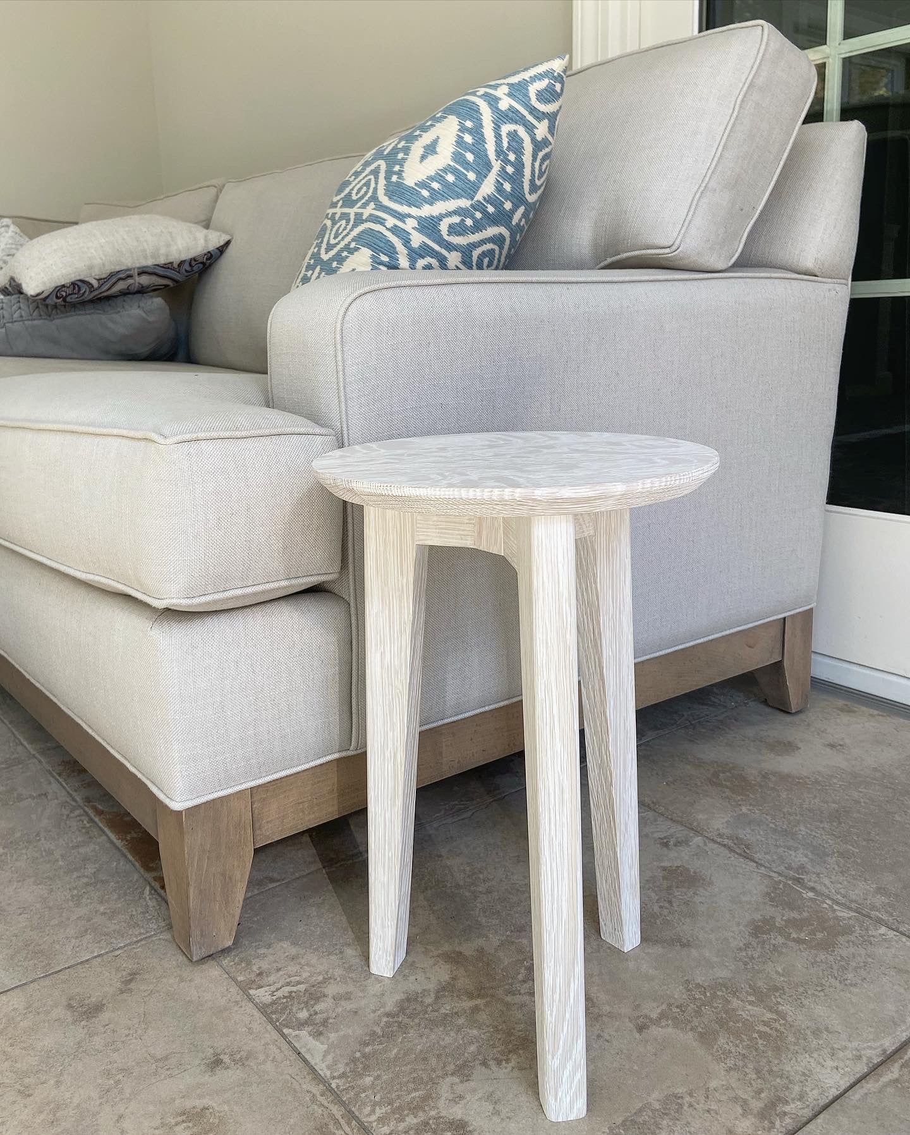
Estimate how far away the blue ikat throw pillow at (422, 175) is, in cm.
116.2
